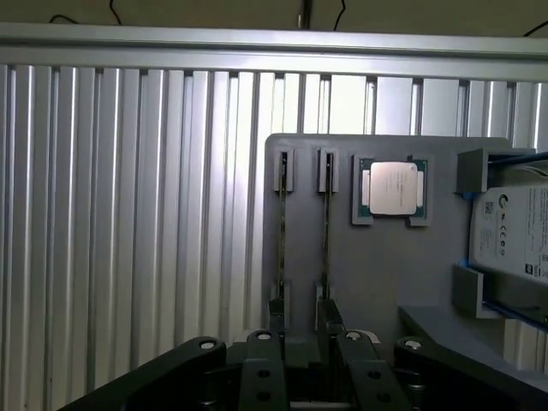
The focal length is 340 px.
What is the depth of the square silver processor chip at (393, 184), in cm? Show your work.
Physical size ≈ 4.2 cm
Edges: (393, 162), (393, 214)
Apparent size = 214 − 162 = 52 px
Distance from the camera = focal length × physical size ÷ apparent size = 340 × 4.2 ÷ 52 = 27.5 cm
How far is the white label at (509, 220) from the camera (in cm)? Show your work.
Physical size ≈ 5.9 cm
Edges: (509, 187), (509, 272)
Apparent size = 272 − 187 = 85 px
Distance from the camera = focal length × physical size ÷ apparent size = 340 × 5.9 ÷ 85 = 23.6 cm
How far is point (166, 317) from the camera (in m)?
0.300
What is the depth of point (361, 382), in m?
0.079
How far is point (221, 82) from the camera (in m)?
0.296
